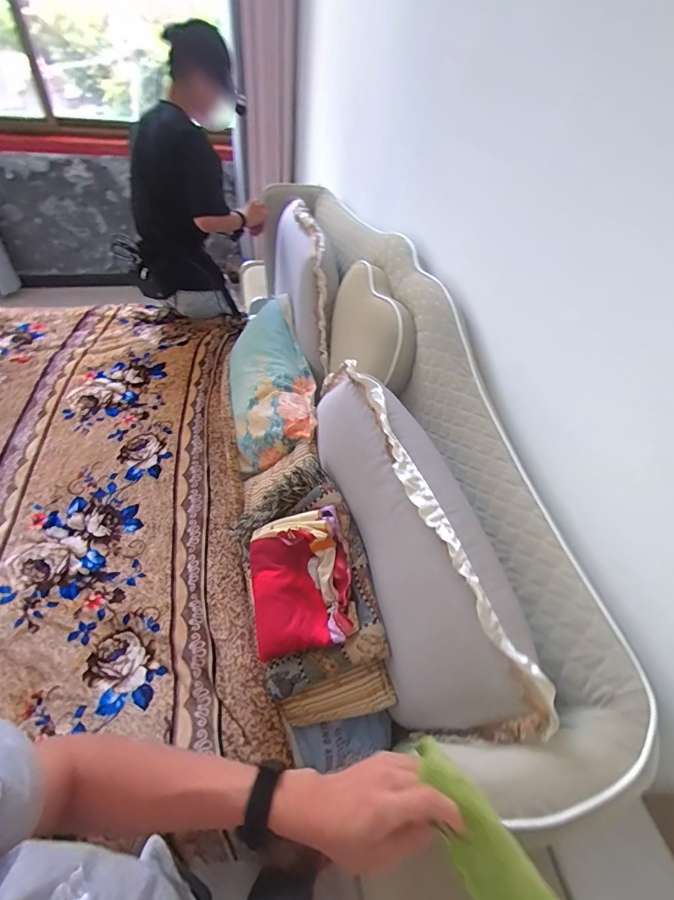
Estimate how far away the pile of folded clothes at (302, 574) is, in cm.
92.6
